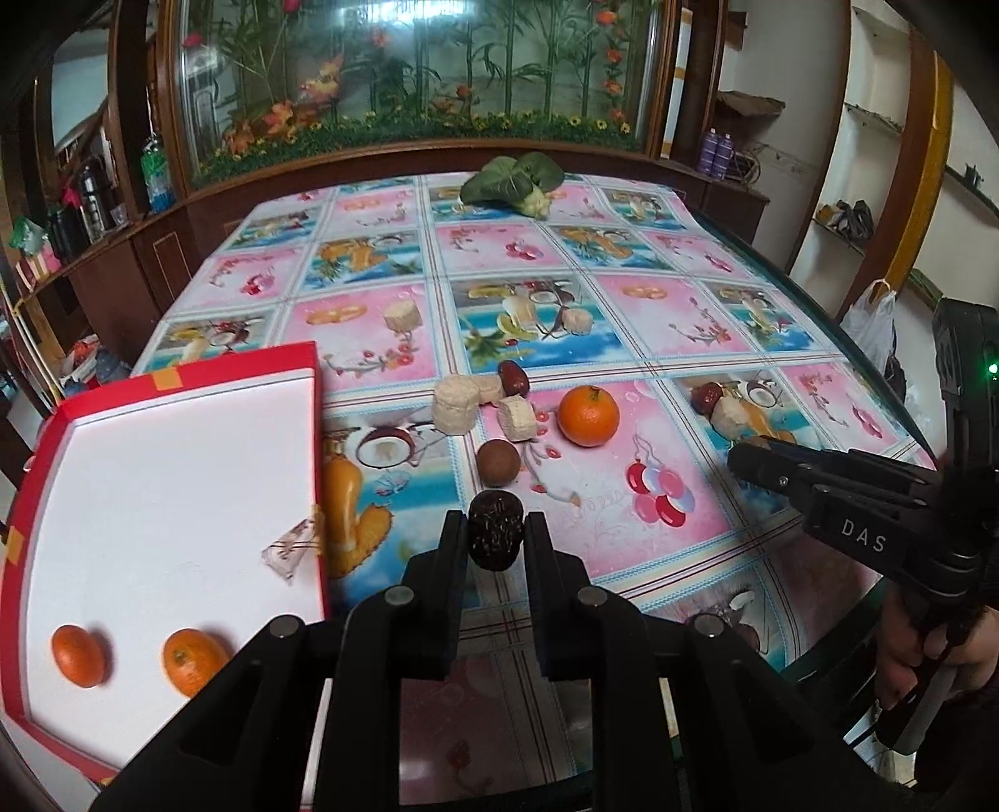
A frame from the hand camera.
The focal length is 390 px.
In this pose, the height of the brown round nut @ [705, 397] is 15 mm.
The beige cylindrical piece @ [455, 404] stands 25 mm high.
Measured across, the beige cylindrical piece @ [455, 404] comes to 26 mm.
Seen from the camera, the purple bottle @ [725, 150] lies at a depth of 1046 mm.
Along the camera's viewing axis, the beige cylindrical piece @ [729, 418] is 220 mm out.
